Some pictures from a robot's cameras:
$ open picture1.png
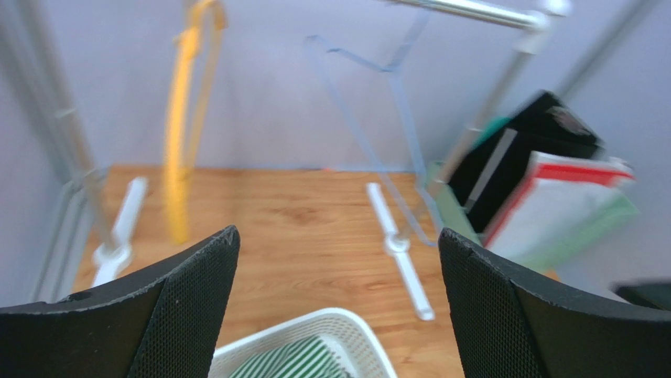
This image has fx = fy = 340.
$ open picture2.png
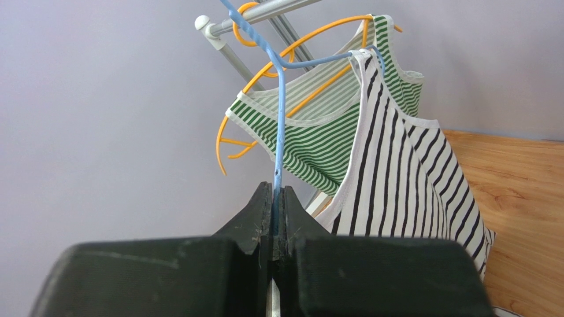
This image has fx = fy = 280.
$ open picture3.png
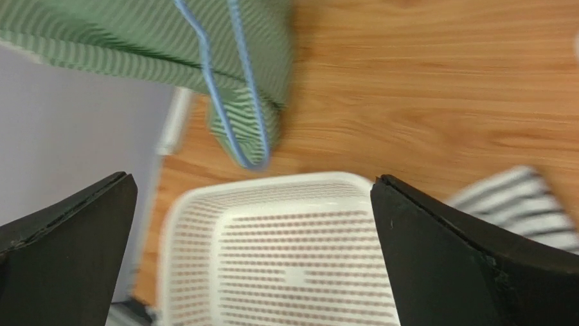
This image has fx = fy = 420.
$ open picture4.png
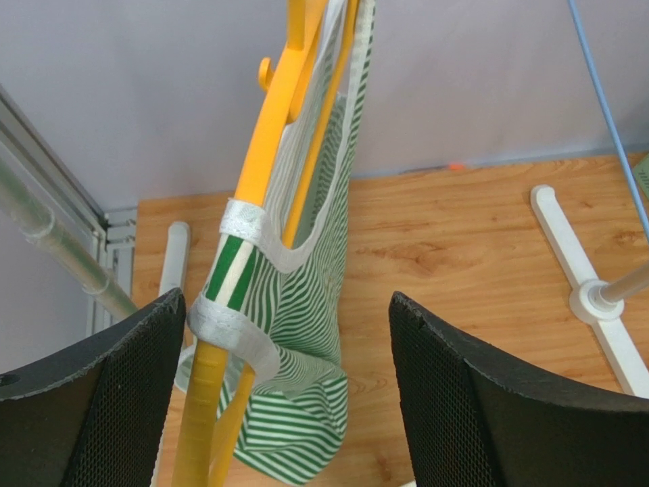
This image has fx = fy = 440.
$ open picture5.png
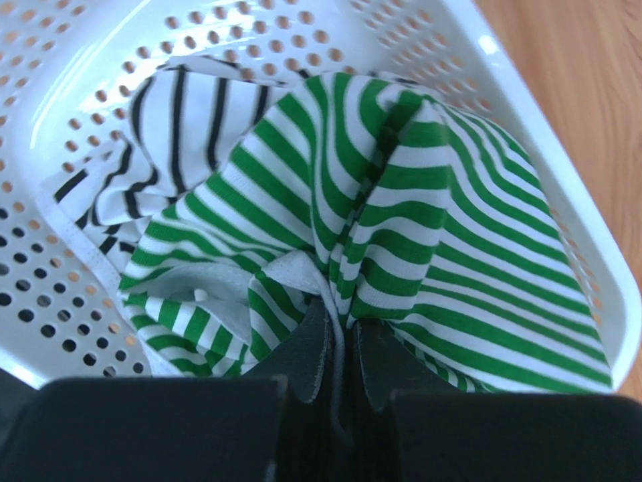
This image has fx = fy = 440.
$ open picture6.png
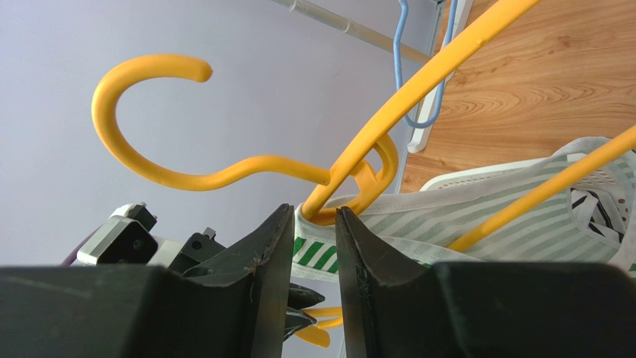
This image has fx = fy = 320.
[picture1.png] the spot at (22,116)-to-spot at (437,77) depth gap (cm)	20
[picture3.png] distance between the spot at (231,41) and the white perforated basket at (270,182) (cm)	18
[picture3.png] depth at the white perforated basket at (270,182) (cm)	52
